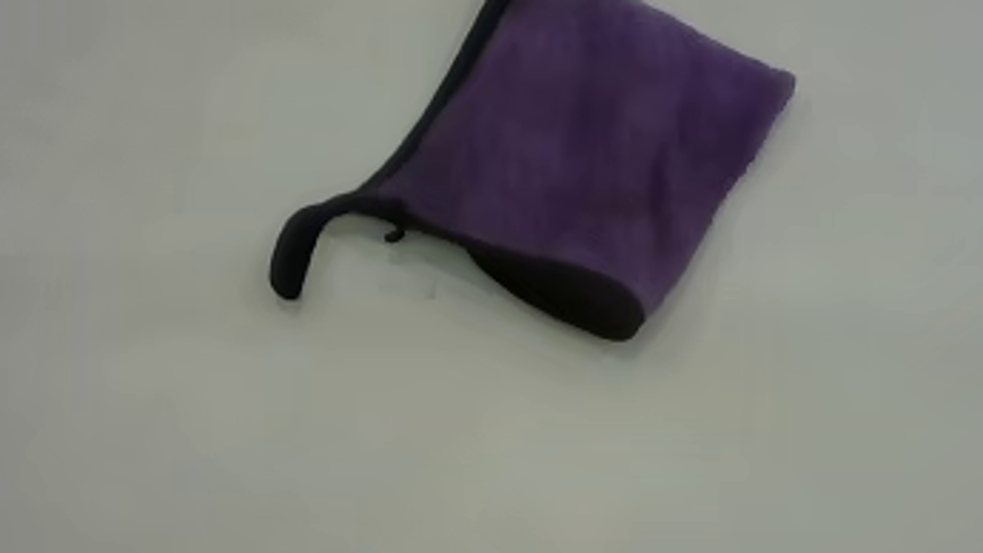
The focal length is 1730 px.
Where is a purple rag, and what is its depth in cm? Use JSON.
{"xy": [579, 146], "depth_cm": 57.6}
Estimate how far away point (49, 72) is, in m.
0.591
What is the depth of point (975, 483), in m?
0.525
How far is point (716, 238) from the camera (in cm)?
56.6
